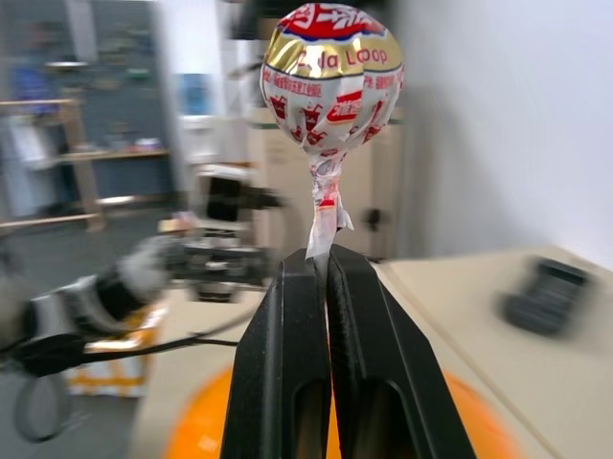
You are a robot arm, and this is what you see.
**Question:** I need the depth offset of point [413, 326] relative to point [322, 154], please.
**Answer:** -1.2 inches.

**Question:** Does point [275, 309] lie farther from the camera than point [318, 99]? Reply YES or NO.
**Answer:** NO.

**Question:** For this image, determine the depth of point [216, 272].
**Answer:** 12.7 inches.

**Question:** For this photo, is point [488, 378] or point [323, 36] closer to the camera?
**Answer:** Point [323, 36].

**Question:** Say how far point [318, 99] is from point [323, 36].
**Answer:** 0.7 inches.

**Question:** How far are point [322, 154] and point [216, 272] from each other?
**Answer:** 9.7 inches.

